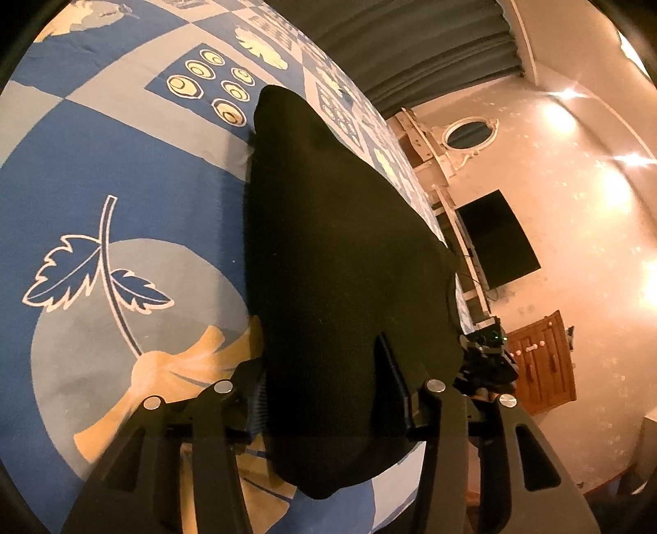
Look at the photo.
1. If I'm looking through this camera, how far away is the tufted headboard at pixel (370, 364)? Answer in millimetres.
I can't see the tufted headboard here.
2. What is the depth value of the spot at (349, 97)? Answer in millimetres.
approx. 672 millimeters
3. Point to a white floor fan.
No white floor fan in view, so I can't say.
